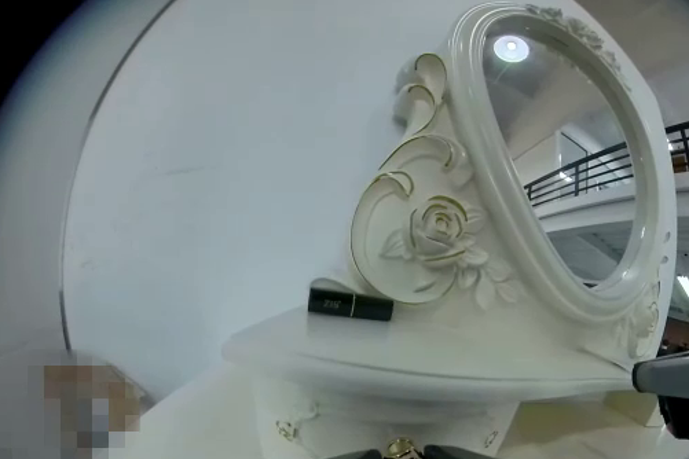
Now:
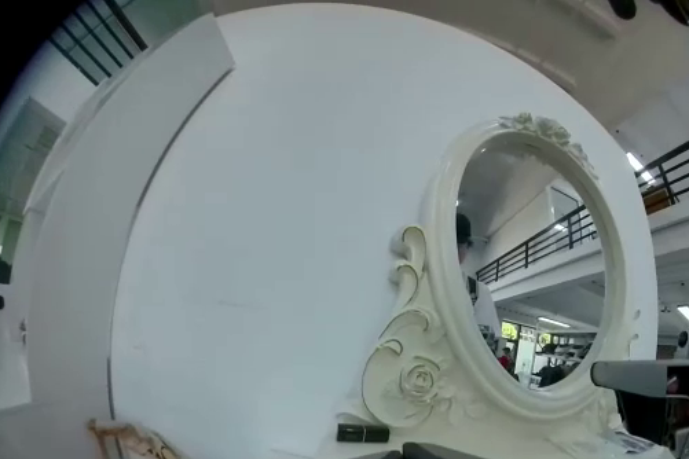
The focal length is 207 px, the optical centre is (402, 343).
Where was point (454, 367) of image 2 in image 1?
[485, 225]
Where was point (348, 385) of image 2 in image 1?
[330, 246]
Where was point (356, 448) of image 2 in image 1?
[339, 329]
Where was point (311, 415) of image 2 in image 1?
[276, 299]
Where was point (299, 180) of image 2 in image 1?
[283, 39]
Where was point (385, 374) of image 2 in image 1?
[387, 222]
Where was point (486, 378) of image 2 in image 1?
[527, 244]
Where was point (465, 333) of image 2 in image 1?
[501, 177]
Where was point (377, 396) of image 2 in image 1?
[374, 256]
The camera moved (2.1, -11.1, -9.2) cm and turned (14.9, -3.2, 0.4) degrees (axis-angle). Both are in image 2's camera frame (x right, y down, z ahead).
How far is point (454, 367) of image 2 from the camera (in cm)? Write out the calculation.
Match in image 1: (485, 225)
Lens distortion: too large to triangulate
Estimated depth ≈ 31.2 cm
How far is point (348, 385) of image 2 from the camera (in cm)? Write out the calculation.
Match in image 1: (330, 246)
Lens distortion: too large to triangulate
Estimated depth ≈ 31.5 cm
